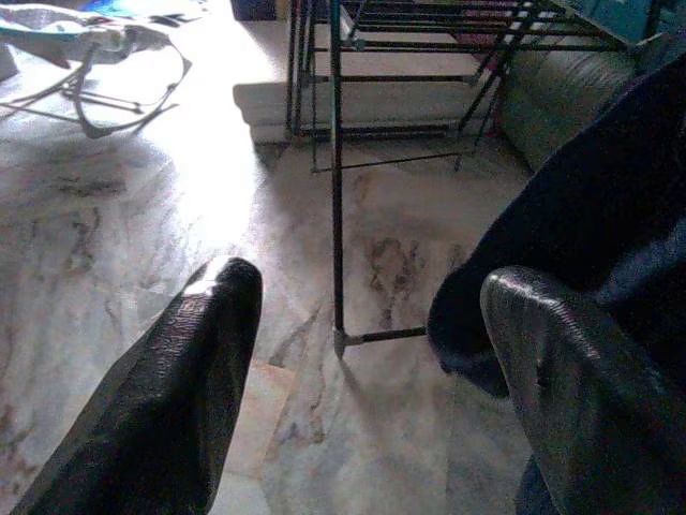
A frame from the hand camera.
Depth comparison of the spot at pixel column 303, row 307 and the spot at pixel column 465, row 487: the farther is the spot at pixel column 303, row 307.
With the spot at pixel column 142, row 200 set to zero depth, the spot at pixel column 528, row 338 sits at -105.2 centimeters.
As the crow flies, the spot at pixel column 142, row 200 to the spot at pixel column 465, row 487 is 99.2 centimeters.
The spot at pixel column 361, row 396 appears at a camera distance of 80.0 centimeters.
